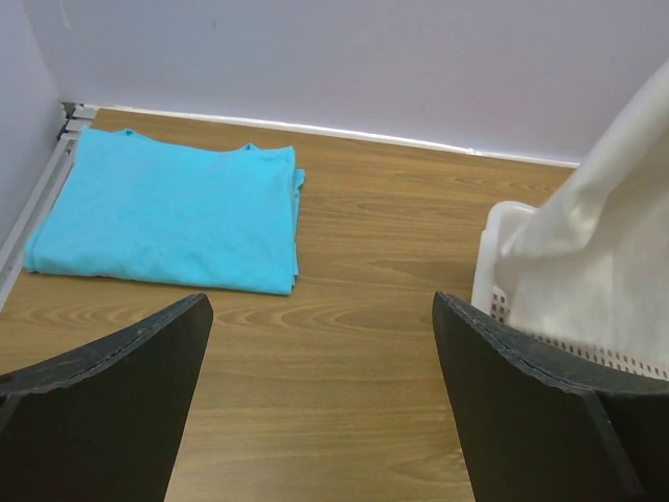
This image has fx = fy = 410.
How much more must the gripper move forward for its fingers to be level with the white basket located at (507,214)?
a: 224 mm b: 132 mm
a: 224 mm
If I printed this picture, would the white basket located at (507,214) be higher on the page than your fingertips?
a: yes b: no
a: yes
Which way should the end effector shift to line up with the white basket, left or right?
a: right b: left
a: right
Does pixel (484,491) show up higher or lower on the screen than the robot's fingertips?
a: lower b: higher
a: lower
